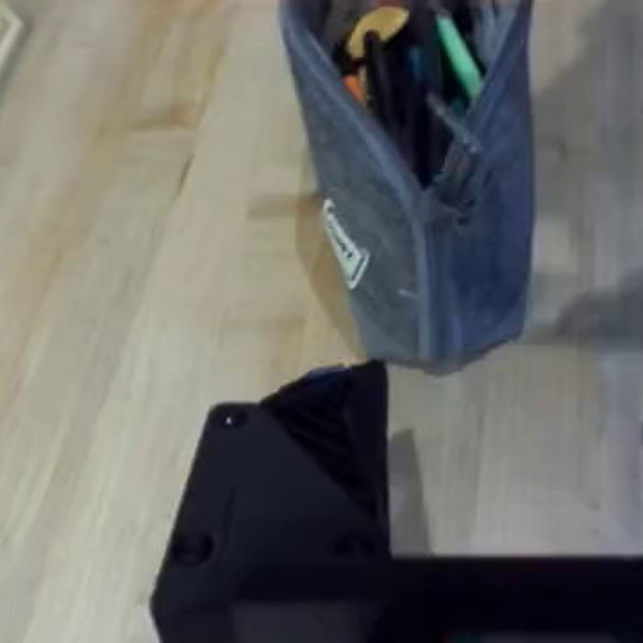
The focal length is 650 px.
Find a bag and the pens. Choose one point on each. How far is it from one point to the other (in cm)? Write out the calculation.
Bag: pixel (422, 233), depth ≈ 23.6 cm
Pens: pixel (413, 65), depth ≈ 33.2 cm
Gap in the image plane ≈ 9.9 cm
Depth gap = 33.2 - 23.6 = 9.6 cm
Total distance = √(gap in the image plane² + depth gap²) = √(9.9² + 9.6²) = 13.8 cm
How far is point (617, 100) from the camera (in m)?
0.347
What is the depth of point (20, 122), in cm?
41.5
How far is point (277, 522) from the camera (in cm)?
12.3
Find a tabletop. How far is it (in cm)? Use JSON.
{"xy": [56, 411], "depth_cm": 31.8}
